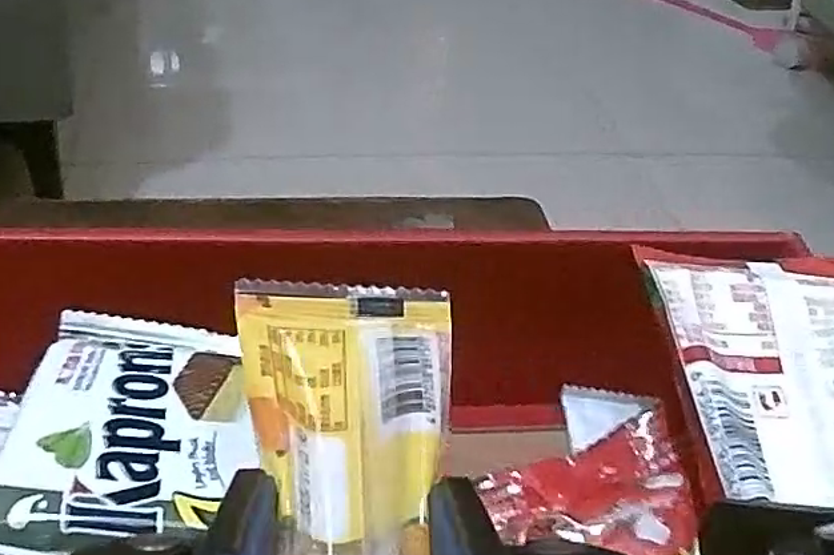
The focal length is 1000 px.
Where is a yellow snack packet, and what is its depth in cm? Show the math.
Position in the image: (347, 395)
Endpoints: (253, 412), (445, 421)
Apparent size = √((445 - 253)² + (421 - 412)²) = 192 px
Actual size ≈ 3.3 cm
Distance from the camera = focal length · actual size / apparent size = 1000 · 3.3 / 192 = 17.2 cm
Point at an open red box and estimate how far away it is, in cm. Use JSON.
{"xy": [213, 252], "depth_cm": 26.4}
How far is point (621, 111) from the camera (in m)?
1.152
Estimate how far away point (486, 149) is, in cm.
105.7
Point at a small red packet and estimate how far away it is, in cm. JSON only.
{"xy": [600, 495], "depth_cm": 21.3}
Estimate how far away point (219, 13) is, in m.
1.321
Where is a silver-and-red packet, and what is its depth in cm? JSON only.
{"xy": [786, 395], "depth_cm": 19.9}
